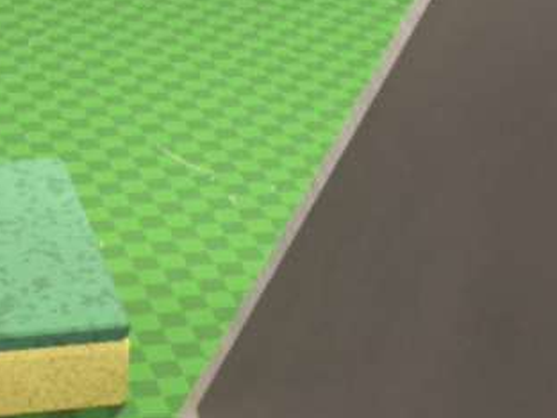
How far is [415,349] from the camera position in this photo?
36.8 centimetres

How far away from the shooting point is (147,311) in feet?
1.770

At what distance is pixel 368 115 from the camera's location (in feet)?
1.402

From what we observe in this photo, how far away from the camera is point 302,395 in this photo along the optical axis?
0.408 metres

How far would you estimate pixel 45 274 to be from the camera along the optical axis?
0.500m

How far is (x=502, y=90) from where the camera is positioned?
1.223 ft

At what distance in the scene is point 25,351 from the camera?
1.567 feet
